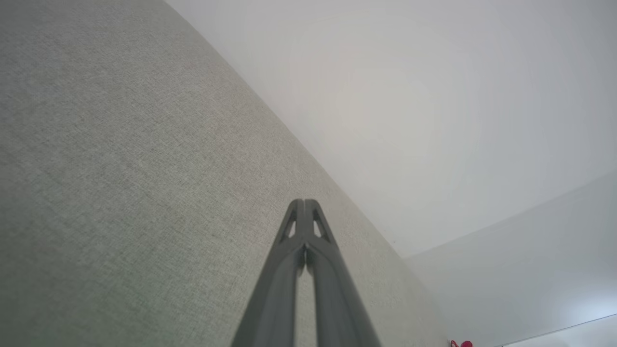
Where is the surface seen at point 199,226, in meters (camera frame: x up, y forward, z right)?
(-0.049, 0.187, -0.085)

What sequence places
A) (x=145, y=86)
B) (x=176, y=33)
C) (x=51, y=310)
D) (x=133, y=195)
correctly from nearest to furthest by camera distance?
1. (x=51, y=310)
2. (x=133, y=195)
3. (x=145, y=86)
4. (x=176, y=33)

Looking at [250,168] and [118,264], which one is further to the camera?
[250,168]

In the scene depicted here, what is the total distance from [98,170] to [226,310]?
0.133 metres

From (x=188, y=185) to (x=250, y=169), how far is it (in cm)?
8.0

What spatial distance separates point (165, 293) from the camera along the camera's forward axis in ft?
0.488

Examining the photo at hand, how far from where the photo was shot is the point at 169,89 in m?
0.247

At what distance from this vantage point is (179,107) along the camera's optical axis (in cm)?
24.2

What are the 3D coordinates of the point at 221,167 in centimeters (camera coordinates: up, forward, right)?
(-0.2, 23.9, -8.7)

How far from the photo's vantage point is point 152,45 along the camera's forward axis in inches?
10.76

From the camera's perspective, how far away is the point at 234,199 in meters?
0.227

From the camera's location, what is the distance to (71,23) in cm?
20.2

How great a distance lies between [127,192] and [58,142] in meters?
0.051

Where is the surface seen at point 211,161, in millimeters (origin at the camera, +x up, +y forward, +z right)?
(4, 233, -94)

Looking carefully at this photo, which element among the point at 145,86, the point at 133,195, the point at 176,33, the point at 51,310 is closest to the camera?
the point at 51,310

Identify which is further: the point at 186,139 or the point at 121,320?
the point at 186,139

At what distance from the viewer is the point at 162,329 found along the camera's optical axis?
0.139m

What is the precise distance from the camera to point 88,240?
134 mm

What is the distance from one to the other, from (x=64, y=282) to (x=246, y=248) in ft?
0.385

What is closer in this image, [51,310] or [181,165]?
[51,310]

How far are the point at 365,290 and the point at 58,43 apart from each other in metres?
0.398

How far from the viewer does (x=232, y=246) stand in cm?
19.8

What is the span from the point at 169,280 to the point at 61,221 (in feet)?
0.234
